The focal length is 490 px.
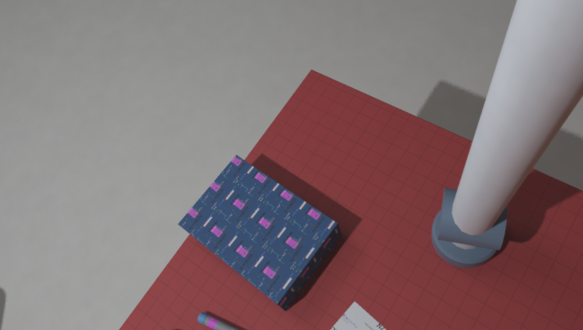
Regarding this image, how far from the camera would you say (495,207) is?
1.755ft

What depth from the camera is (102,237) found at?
5.399 ft

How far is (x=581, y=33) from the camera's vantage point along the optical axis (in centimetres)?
23.8

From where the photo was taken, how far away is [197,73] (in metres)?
1.865

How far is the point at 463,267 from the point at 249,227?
33.3 cm

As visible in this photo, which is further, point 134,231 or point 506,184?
point 134,231

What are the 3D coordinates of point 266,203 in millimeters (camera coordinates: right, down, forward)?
(-41, 62, 797)

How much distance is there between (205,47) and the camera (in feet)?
6.283

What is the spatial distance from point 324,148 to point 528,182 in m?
0.338

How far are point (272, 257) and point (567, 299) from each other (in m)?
0.428

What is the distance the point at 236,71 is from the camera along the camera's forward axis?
6.016 feet

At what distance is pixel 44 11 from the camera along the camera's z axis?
2188mm

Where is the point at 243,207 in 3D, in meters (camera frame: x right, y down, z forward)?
(-0.077, 0.069, 0.802)

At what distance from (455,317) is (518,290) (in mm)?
100

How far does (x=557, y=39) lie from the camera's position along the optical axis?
25.0cm

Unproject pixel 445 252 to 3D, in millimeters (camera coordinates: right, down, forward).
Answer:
(229, 130, 738)

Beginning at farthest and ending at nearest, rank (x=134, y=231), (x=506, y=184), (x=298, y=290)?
(x=134, y=231)
(x=298, y=290)
(x=506, y=184)

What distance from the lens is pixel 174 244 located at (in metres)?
1.585

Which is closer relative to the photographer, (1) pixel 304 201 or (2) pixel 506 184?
(2) pixel 506 184

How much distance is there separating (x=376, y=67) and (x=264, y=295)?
112.8 cm

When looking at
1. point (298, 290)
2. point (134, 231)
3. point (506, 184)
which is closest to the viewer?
point (506, 184)

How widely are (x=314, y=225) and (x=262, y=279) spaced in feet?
0.370

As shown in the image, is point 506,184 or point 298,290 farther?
point 298,290
